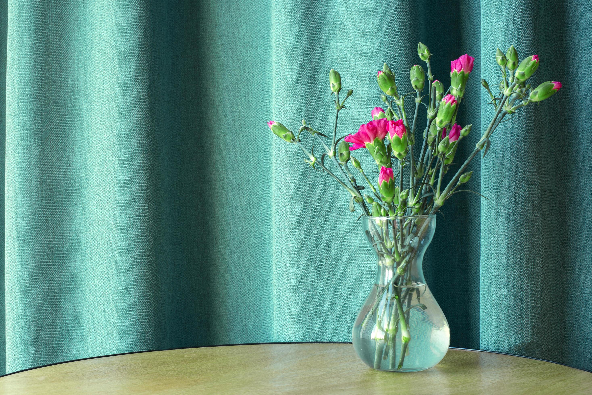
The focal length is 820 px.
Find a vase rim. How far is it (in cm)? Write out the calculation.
Position in the image: (399, 217)
Endpoints: (362, 217), (435, 216)
Apparent span = sqrt((435 - 362)**2 + (217 - 216)**2) = 73 px
True span ~ 9.2 cm
Depth = focal length * true span / apparent span = 820 * 9.2 / 73 = 103.3 cm
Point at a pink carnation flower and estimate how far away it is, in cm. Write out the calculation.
Position in the image: (368, 133)
Endpoints: (349, 147), (388, 122)
Apparent span = sqrt((388 - 349)**2 + (147 - 122)**2) = 46 px
True span ~ 5.6 cm
Depth = focal length * true span / apparent span = 820 * 5.6 / 46 = 99.8 cm
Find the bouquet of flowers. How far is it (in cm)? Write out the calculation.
Position in the image: (410, 177)
Endpoints: (357, 350), (464, 54)
Apparent span = sqrt((464 - 357)**2 + (350 - 54)**2) = 315 px
True span ~ 39.8 cm
Depth = focal length * true span / apparent span = 820 * 39.8 / 315 = 103.6 cm
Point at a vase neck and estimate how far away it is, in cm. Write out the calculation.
Position in the image: (401, 275)
Endpoints: (376, 272), (422, 271)
Apparent span = sqrt((422 - 376)**2 + (272 - 271)**2) = 46 px
True span ~ 5.8 cm
Depth = focal length * true span / apparent span = 820 * 5.8 / 46 = 103.4 cm
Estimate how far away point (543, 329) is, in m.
1.199
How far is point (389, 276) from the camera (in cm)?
103.4
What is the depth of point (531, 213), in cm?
119.7
